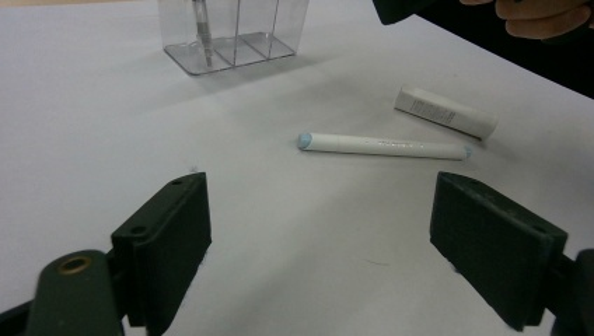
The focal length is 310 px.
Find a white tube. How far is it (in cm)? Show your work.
Location: (422, 102)
Edge pixels: (399, 95), (493, 129)
Size in the image = √((493 − 399)² + (129 − 95)²) = 100 px
True size ≈ 8.8 cm
Depth = focal length × true size / size in the image = 310 × 8.8 / 100 = 27.3 cm
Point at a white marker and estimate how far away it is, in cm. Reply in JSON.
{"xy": [322, 143], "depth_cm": 22.2}
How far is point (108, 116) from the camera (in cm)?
20.8
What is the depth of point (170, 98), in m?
0.236
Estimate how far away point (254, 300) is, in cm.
14.2
